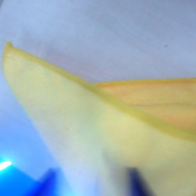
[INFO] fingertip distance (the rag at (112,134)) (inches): 3.3
